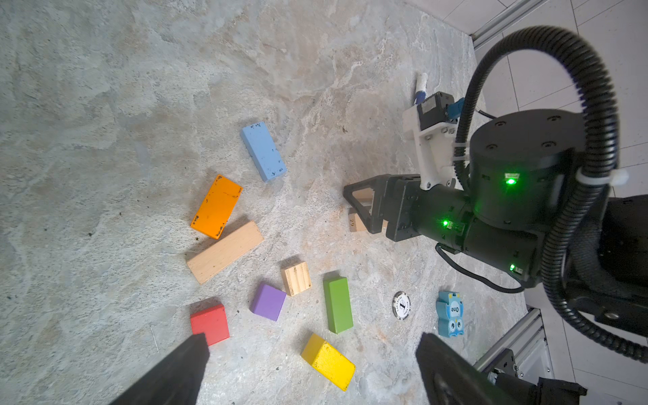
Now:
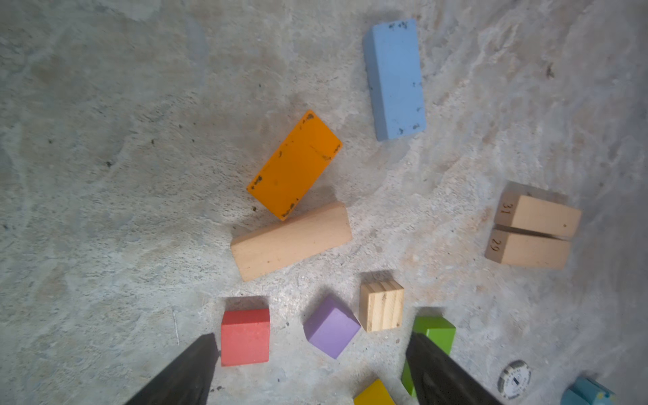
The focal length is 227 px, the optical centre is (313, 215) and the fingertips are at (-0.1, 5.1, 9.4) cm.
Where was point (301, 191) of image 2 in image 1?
[224, 218]
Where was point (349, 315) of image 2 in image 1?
[278, 289]
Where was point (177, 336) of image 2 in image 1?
[156, 346]
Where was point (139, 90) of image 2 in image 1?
[108, 185]
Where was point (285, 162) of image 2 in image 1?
[210, 204]
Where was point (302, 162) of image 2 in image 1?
[221, 202]
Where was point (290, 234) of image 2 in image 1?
[224, 245]
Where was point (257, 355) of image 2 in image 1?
[221, 342]
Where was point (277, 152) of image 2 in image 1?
[205, 200]
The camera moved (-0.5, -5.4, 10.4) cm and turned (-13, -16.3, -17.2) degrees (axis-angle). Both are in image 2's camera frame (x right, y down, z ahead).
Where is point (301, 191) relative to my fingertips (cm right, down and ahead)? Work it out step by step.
In image 1: (224, 218)
Lens distortion: small
With the camera's turn undone = (224, 218) rotated by (13, 16.3, 17.2) degrees = (301, 151)
Parallax in y = 151 - 191 = -40 px
Pixels from centre = 151 - 215 = -64 px
Depth = (focal length · move down - pixels from centre · move ahead) / parallax = (227 · (-5.4) - (-64) · 10.4) / (-40) = (-1225.8 - (-665.6)) / (-40) = -560.2 / (-40) = 14.0 cm
Right of the camera = (x - centre x) · depth / focal length = (301 - 313) · 14.0 / 227 = -0.7 cm
Down from the camera = (y - centre y) · depth / focal length = (191 - 215) · 14.0 / 227 = -1.5 cm
From the fingertips = (right, down, depth) - fingertips = (-0.7, -1.5, 14.0) - (-0.1, 5.1, 9.4) = (-0.6, -6.6, 4.6) cm
Between the fingers? no
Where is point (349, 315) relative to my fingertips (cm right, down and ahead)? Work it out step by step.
In image 1: (278, 289)
Lens distortion: small
With the camera's turn undone = (278, 289) rotated by (13, 16.3, 17.2) degrees = (331, 232)
Parallax in y = 232 - 315 = -83 px
Pixels from centre = 232 - 215 = 17 px
Depth = (focal length · move down - pixels from centre · move ahead) / parallax = (227 · (-5.4) - 17 · 10.4) / (-83) = (-1225.8 - 176.8) / (-83) = -1402.6 / (-83) = 16.9 cm
Right of the camera ≈ 2.7 cm
Down from the camera ≈ 7.0 cm
From the fingertips = (right, down, depth) - fingertips = (2.7, 7.0, 16.9) - (-0.1, 5.1, 9.4) = (2.8, 1.9, 7.5) cm
Between the fingers? no
